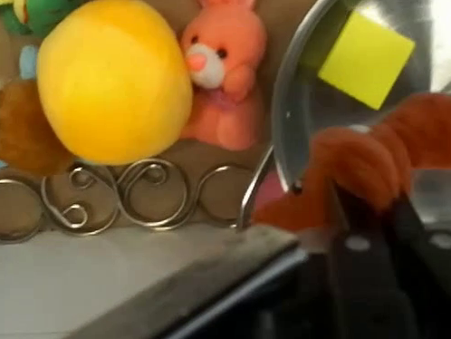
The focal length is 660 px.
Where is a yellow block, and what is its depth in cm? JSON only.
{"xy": [366, 58], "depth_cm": 25.4}
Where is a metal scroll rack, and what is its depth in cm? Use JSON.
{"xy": [83, 200], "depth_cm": 32.6}
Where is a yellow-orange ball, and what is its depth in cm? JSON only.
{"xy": [113, 80], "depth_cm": 23.9}
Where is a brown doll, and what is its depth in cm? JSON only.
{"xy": [432, 130], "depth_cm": 17.3}
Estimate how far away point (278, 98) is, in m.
0.24
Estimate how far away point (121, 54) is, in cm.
24.0
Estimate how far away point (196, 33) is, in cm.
26.5
